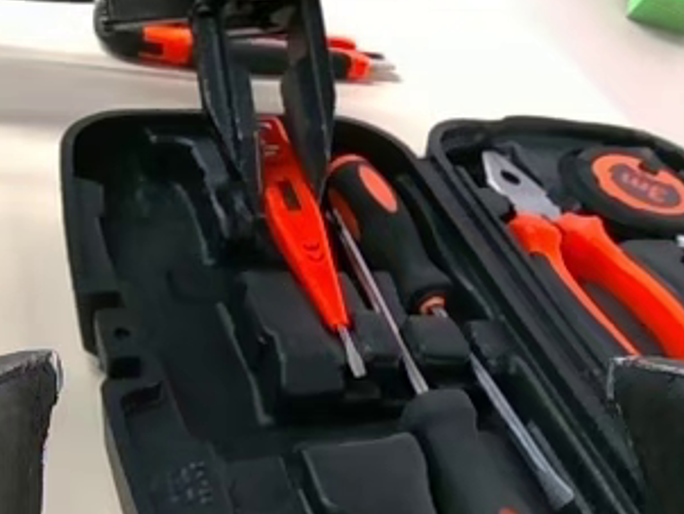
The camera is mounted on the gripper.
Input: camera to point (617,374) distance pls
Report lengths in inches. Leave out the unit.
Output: 4.0
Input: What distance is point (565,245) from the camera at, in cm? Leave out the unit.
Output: 34.6
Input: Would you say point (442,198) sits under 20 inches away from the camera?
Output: yes
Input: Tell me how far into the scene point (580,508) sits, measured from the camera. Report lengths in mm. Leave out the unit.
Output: 256
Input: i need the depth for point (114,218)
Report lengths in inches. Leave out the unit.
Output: 12.2
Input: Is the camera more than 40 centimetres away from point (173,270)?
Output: no
